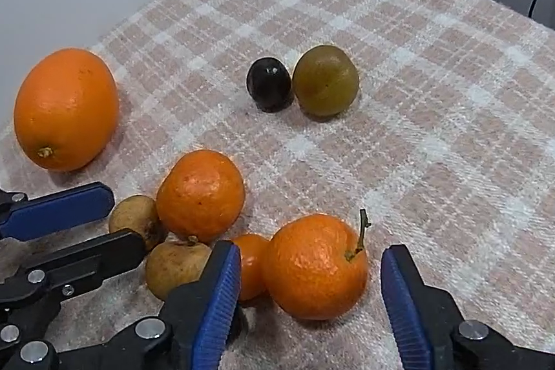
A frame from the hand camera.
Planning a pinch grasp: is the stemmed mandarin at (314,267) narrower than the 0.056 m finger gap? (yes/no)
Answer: yes
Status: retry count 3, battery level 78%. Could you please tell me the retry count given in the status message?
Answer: 3
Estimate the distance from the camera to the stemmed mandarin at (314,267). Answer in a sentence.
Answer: The stemmed mandarin at (314,267) is at a depth of 0.124 m.
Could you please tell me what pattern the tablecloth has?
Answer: A plaid (checked) pattern
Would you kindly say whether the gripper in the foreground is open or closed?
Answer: Open
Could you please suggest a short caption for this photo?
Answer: Gripper reaching for fruit on a tablecloth
